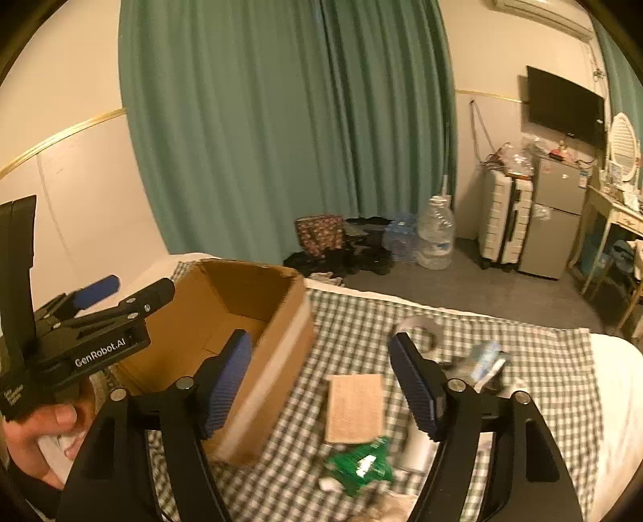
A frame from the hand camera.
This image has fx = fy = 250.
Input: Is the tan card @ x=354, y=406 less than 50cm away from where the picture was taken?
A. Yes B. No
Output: A
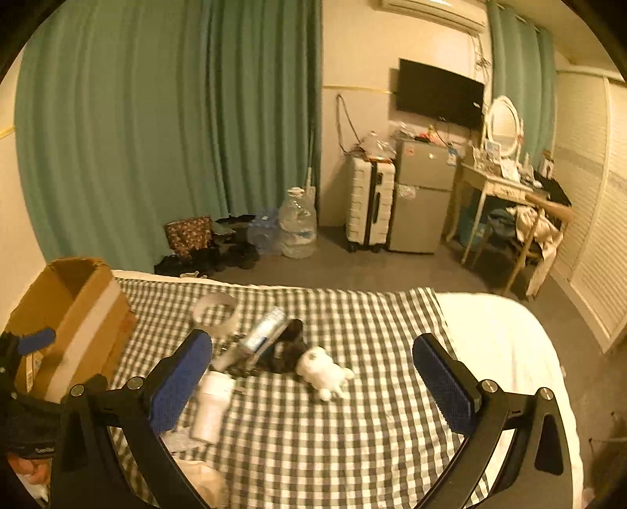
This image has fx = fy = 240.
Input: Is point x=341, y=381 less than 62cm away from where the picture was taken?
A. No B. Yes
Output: B
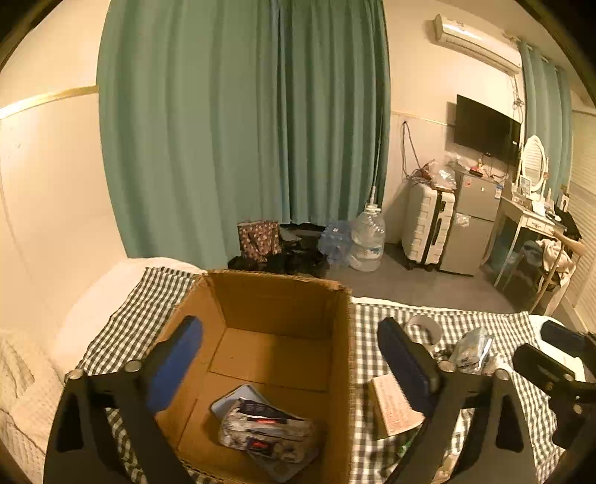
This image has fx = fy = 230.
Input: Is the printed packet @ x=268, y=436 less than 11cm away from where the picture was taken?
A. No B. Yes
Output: A
